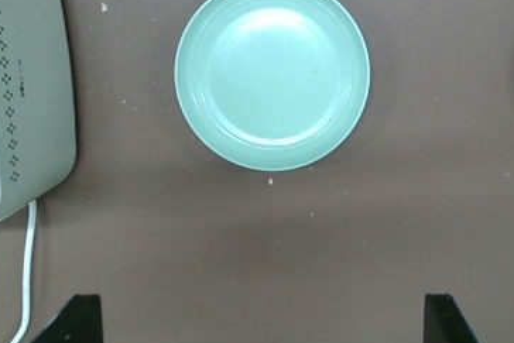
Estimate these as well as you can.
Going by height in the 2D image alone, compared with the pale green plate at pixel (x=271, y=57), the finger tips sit lower.
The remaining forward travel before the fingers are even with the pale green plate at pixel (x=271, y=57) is 41 cm.
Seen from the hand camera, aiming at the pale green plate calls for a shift up.
